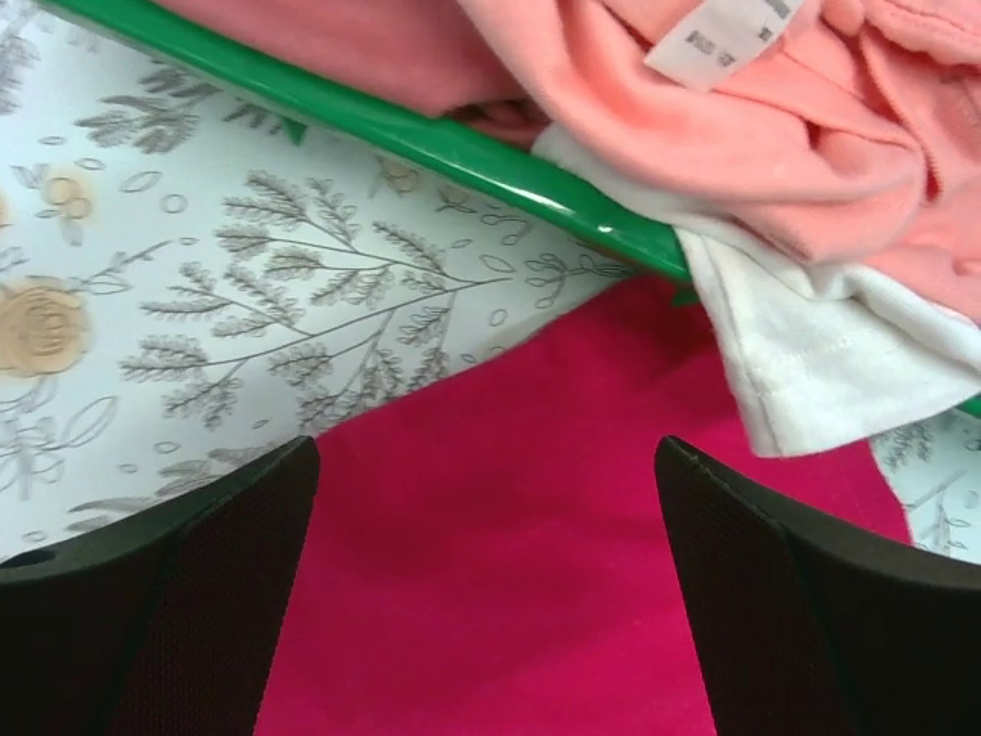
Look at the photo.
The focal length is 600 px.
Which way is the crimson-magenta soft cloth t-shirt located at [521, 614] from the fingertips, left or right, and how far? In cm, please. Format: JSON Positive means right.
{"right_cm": 1.2}
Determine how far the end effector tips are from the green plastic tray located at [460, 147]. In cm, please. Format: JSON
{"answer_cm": 7.1}
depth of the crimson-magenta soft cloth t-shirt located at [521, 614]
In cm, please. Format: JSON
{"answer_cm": 20.1}
